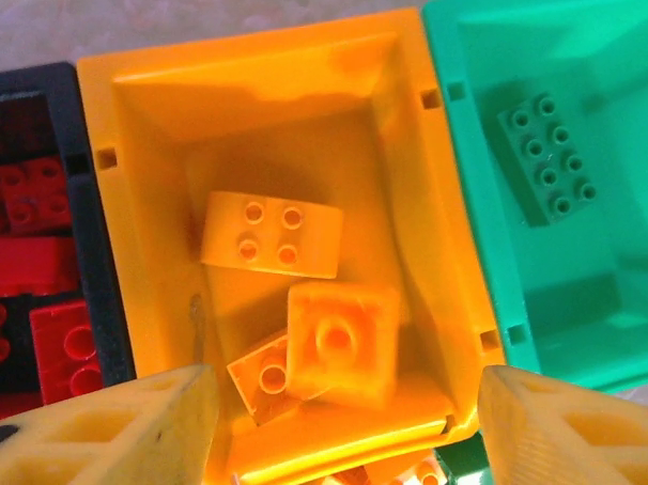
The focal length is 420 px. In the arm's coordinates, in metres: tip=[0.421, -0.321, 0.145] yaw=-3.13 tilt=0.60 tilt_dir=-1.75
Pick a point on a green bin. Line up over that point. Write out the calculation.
Green bin: pixel (642, 293)
Going straight down, the gripper lands at: (321, 313)
Gap right in the image: about 0.172 m
Gap up in the image: about 0.007 m
Image right, in the arm's axes = (cos(yaw), sin(yaw)) = (cos(-3.13), sin(-3.13)) = (-1.000, -0.012)
Image up, in the arm's axes = (-sin(yaw), cos(yaw)) = (0.012, -1.000)
Move = gap right * image right + gap up * image up = 0.172 * (-1.000, -0.012) + 0.007 * (0.012, -1.000) = (-0.172, -0.009) m
New position = tip + move = (0.421, -0.321) + (-0.172, -0.009) = (0.249, -0.330) m
Distance to move = sqrt((-0.172)^2 + (-0.009)^2) = 0.172 m
Already lined up (within 0.02 m)? 0.172 >= 0.02, so no
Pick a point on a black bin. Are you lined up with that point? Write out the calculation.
Black bin: pixel (96, 293)
Going straight down, the gripper lands at: (321, 313)
Gap right in the image: about -0.076 m
Gap up in the image: about 0.011 m
Image right, in the arm's axes = (cos(yaw), sin(yaw)) = (cos(-3.13), sin(-3.13)) = (-1.000, -0.012)
Image up, in the arm's axes = (-sin(yaw), cos(yaw)) = (0.012, -1.000)
Move = gap right * image right + gap up * image up = -0.076 * (-1.000, -0.012) + 0.011 * (0.012, -1.000) = (0.076, -0.010) m
New position = tip + move = (0.421, -0.321) + (0.076, -0.010) = (0.497, -0.331) m
Distance to move = sqrt(0.076^2 + (-0.010)^2) = 0.077 m
Lined up (within 0.02 m)? 0.077 >= 0.02, so no
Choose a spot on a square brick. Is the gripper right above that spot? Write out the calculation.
Square brick: pixel (340, 341)
Going straight down, the gripper lands at: (321, 313)
Gap right in the image: about 0.009 m
Gap up in the image: about -0.012 m
Image right, in the arm's axes = (cos(yaw), sin(yaw)) = (cos(-3.13), sin(-3.13)) = (-1.000, -0.012)
Image up, in the arm's axes = (-sin(yaw), cos(yaw)) = (0.012, -1.000)
Move = gap right * image right + gap up * image up = 0.009 * (-1.000, -0.012) + (-0.012) * (0.012, -1.000) = (-0.009, 0.012) m
New position = tip + move = (0.421, -0.321) + (-0.009, 0.012) = (0.412, -0.309) m
Distance to move = sqrt((-0.009)^2 + 0.012^2) = 0.015 m
Lined up (within 0.02 m)? 0.015 < 0.02, so yes
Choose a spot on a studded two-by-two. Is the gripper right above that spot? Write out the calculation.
Studded two-by-two: pixel (273, 232)
Going straight down, the gripper lands at: (321, 313)
Gap right in the image: about -0.022 m
Gap up in the image: about 0.034 m
Image right, in the arm's axes = (cos(yaw), sin(yaw)) = (cos(-3.13), sin(-3.13)) = (-1.000, -0.012)
Image up, in the arm's axes = (-sin(yaw), cos(yaw)) = (0.012, -1.000)
Move = gap right * image right + gap up * image up = -0.022 * (-1.000, -0.012) + 0.034 * (0.012, -1.000) = (0.022, -0.034) m
New position = tip + move = (0.421, -0.321) + (0.022, -0.034) = (0.443, -0.355) m
Distance to move = sqrt(0.022^2 + (-0.034)^2) = 0.040 m
Lined up (within 0.02 m)? 0.040 >= 0.02, so no
